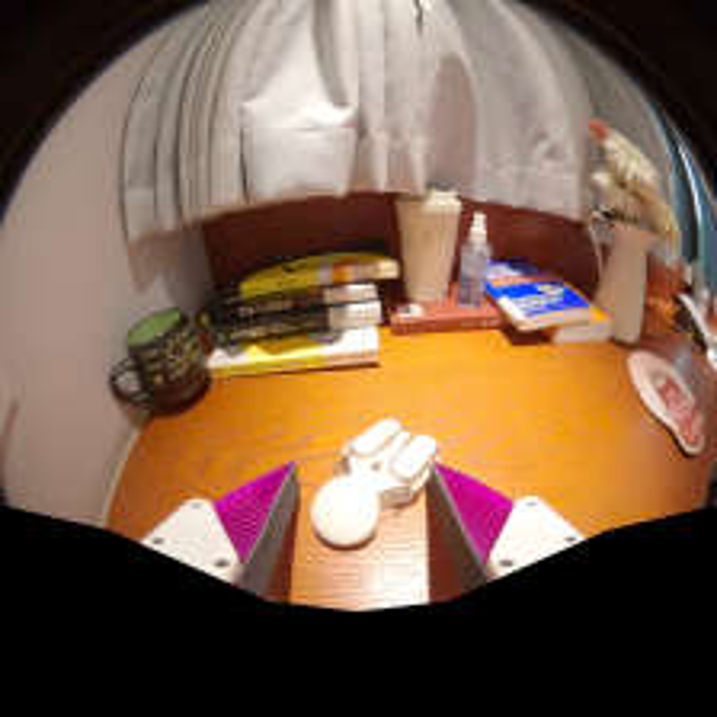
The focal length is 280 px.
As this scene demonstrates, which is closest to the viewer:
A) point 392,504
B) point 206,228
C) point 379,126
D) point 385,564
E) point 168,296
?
point 385,564

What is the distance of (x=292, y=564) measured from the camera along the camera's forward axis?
148mm

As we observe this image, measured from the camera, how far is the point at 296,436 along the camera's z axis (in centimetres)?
24.6

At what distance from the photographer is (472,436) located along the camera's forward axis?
0.229 m

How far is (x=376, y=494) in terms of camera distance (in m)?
0.168

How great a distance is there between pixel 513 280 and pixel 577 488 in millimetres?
340

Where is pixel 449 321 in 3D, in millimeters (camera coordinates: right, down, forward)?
(122, -49, 363)

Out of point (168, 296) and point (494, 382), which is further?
point (168, 296)

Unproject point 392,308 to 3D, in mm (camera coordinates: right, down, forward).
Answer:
(46, -68, 388)

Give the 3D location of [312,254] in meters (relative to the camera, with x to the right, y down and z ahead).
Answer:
(-0.074, -0.163, 0.419)

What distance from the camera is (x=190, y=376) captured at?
26.8 centimetres

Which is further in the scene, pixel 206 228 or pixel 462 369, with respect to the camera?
pixel 206 228

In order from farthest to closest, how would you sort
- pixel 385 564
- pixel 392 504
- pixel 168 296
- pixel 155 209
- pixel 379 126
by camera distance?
pixel 168 296 > pixel 155 209 > pixel 379 126 > pixel 392 504 > pixel 385 564

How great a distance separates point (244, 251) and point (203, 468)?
0.381 m

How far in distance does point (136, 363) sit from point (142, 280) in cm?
12.6

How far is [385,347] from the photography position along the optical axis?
1.164 feet

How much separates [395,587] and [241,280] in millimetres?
411

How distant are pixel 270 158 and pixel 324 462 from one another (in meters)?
0.269

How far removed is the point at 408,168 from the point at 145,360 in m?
0.340

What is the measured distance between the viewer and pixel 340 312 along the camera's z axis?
327 mm

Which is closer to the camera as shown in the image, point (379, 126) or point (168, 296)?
point (379, 126)

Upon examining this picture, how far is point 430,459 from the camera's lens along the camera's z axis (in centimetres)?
19.1

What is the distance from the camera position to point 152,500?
179 millimetres
